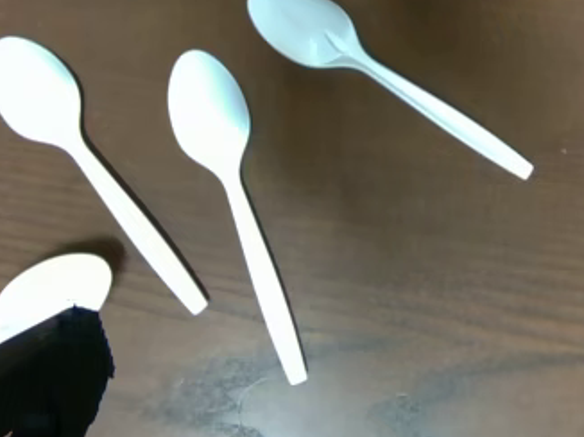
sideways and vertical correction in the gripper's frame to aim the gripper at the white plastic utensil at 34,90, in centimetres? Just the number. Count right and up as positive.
-16.5, -3.3
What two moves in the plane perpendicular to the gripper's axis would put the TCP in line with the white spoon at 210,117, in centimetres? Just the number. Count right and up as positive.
-7.8, -4.5
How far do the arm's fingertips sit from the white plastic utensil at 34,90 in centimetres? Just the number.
25.6
